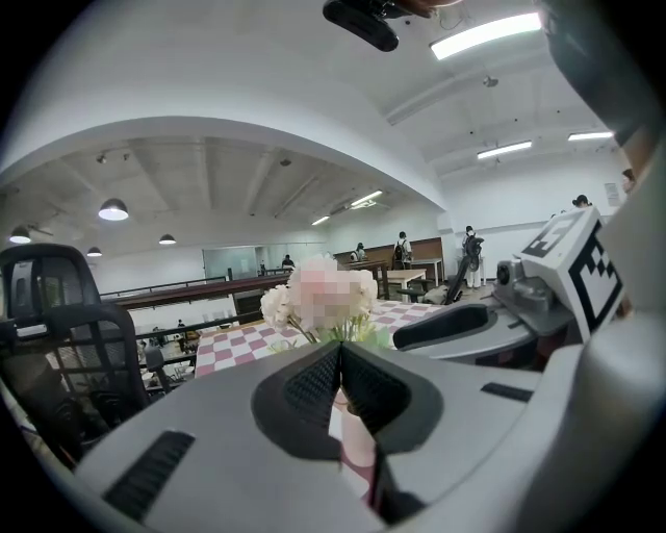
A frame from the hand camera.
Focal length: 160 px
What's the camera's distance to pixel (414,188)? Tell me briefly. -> From the viewpoint of this photo, pixel (414,188) is 284.0 cm away.
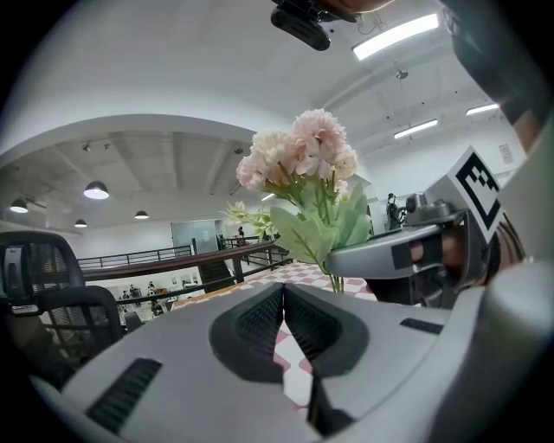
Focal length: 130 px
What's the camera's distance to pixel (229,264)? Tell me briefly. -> From the viewpoint of this photo, pixel (229,264) is 640.1 cm away.
